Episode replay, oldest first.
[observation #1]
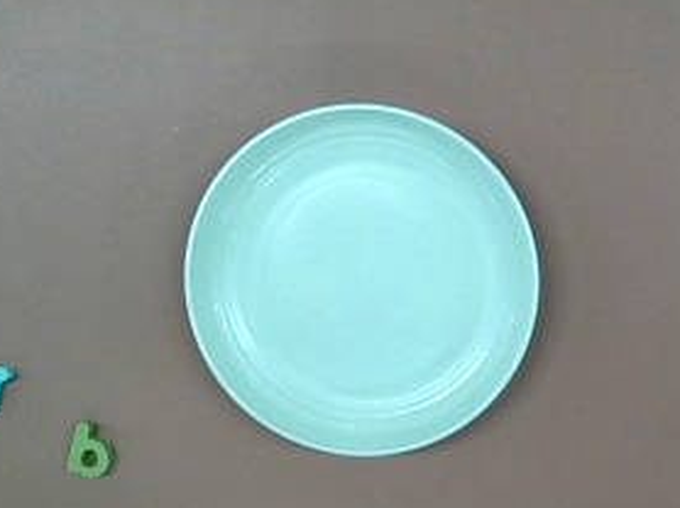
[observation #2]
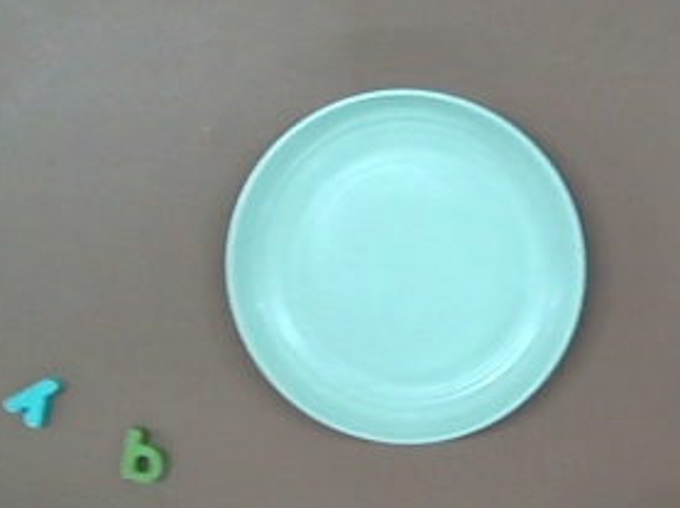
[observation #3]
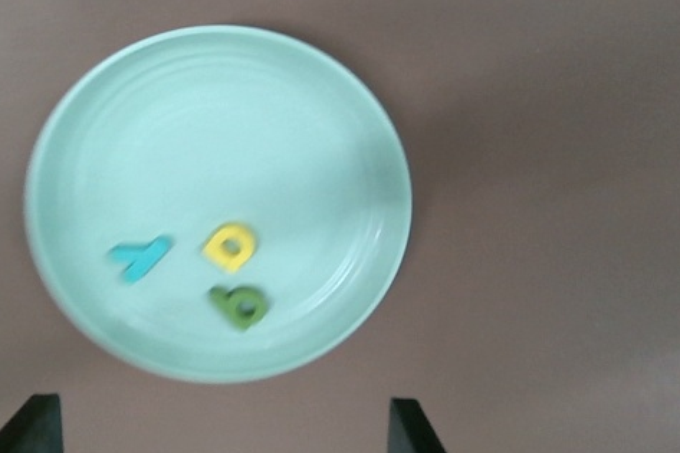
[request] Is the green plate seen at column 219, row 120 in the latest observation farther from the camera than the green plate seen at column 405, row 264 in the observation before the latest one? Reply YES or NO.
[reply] NO
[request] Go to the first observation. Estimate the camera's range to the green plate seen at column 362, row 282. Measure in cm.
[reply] 54.9 cm
